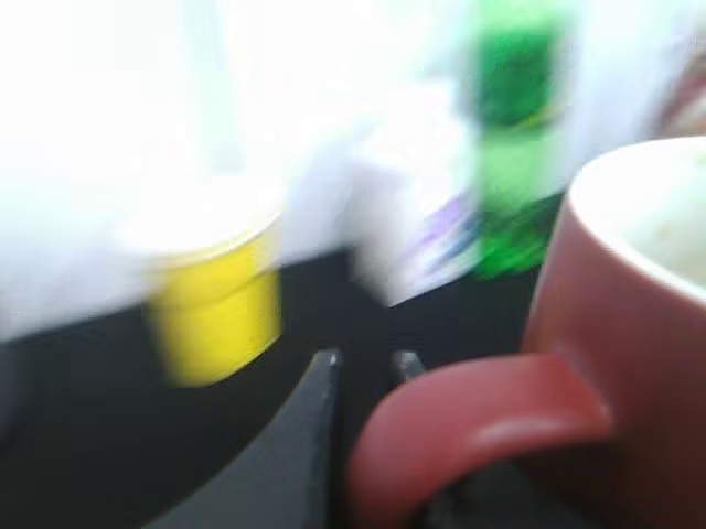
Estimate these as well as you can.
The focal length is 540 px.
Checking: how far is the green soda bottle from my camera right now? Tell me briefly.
The green soda bottle sits 33.6 cm from the camera.
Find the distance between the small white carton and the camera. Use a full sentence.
Seen from the camera, the small white carton lies at a depth of 33.3 cm.
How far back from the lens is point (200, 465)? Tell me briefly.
The distance from the camera to point (200, 465) is 22.7 cm.
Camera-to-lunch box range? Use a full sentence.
I'd need a view that shows the lunch box, and this one doesn't.
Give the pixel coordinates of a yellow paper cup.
(215, 299)
